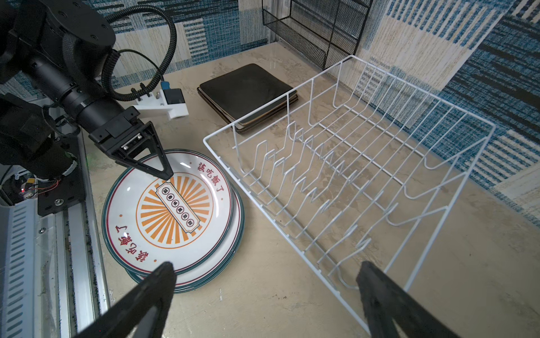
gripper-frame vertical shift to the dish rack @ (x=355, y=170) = down by 0.112 m
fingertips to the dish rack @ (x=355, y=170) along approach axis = 0.313 m
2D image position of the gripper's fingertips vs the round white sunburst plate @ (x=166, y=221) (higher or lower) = lower
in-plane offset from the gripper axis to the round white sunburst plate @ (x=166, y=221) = left by 0.173 m and down by 0.141 m
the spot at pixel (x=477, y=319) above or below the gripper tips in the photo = below
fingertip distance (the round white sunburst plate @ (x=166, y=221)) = 0.298 m
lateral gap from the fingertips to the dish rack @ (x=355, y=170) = right by 0.202 m
